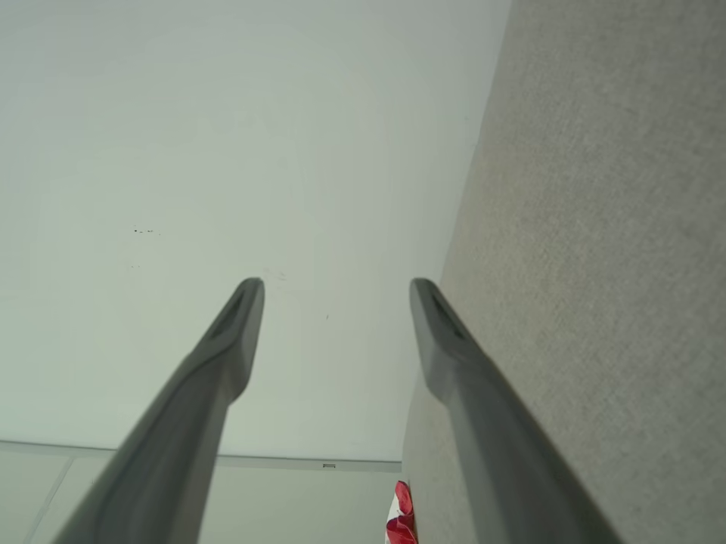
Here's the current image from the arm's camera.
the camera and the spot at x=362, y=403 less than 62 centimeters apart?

no

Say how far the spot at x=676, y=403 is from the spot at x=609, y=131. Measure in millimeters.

Best guess: 130 millimeters.

